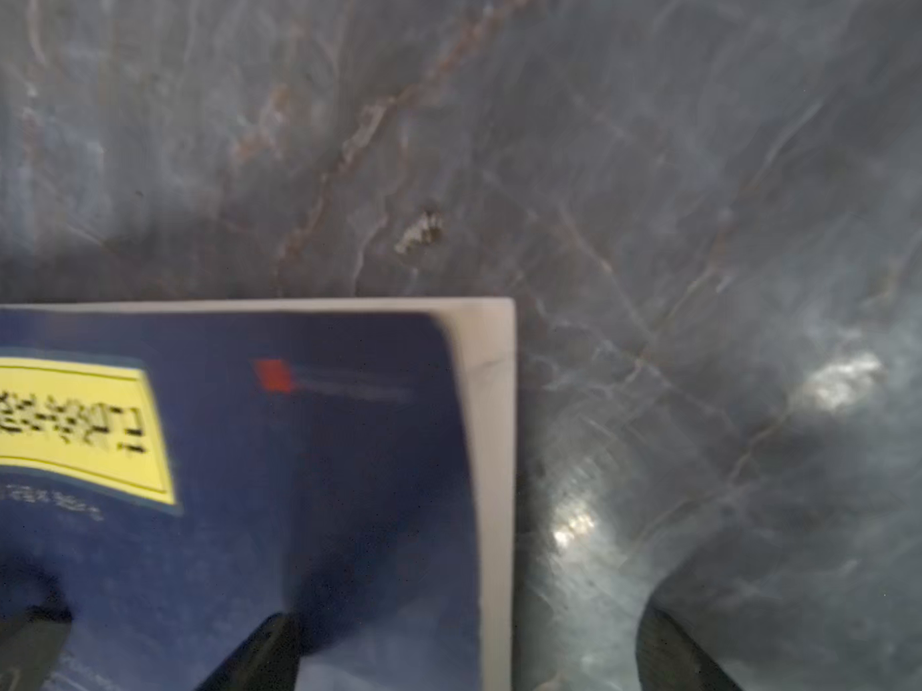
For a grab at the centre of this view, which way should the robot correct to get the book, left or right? left
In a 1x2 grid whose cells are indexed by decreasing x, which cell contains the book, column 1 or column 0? column 1
